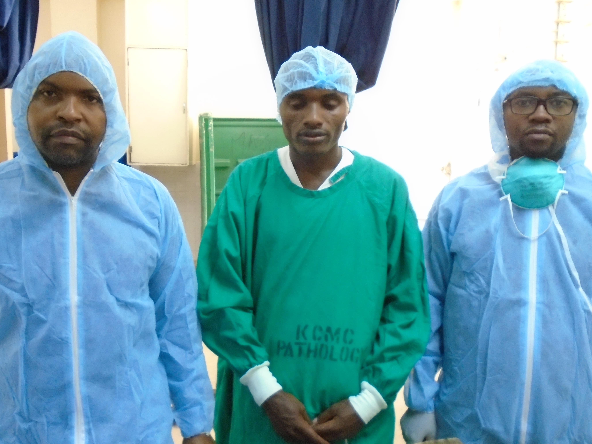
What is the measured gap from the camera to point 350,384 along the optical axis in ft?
3.65

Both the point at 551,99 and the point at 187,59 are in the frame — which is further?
the point at 187,59

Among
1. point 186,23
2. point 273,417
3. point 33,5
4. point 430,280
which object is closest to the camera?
point 273,417

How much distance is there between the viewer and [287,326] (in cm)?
112

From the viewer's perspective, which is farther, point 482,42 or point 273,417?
point 482,42

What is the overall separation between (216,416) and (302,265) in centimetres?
50

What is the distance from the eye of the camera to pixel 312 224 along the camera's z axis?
114 cm

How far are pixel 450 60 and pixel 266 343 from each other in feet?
10.0

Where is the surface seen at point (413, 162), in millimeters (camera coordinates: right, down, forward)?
(860, -438, 3585)

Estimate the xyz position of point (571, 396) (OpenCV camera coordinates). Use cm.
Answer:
(67, 43, 121)

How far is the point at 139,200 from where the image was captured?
1045mm

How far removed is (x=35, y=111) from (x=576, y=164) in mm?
1336

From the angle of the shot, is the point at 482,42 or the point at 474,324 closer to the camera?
the point at 474,324

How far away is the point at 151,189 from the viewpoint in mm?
1074

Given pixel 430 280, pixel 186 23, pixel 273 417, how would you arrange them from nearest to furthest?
1. pixel 273 417
2. pixel 430 280
3. pixel 186 23

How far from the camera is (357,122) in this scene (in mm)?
3498

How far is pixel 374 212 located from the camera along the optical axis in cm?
118

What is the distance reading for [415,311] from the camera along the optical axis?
45.8 inches

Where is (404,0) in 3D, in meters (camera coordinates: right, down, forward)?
(0.76, -1.57, 3.43)

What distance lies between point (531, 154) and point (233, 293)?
0.85 m

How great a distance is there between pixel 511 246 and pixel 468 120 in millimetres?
2621

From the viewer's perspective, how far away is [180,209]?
3.67m

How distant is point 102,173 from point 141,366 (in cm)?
42
